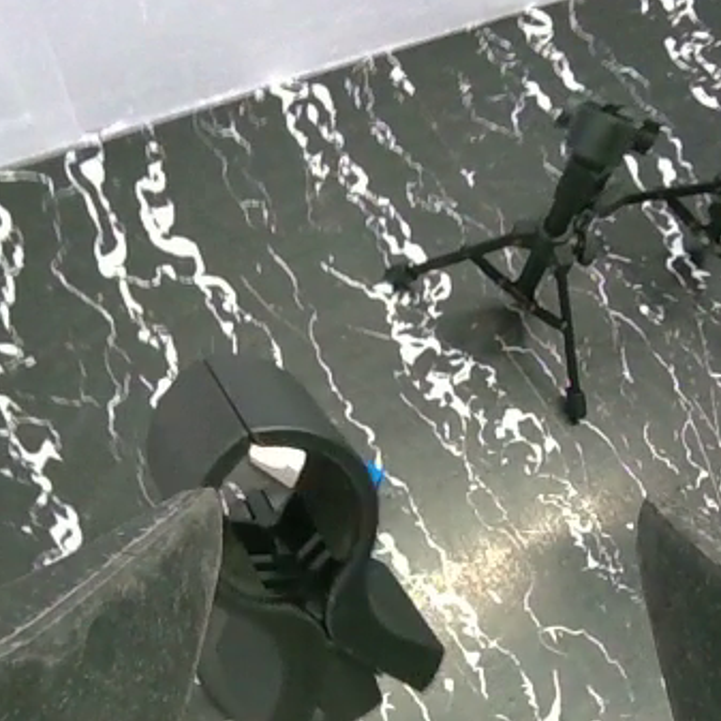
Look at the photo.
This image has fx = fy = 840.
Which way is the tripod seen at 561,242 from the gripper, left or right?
right
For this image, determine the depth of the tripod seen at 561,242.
around 50 centimeters
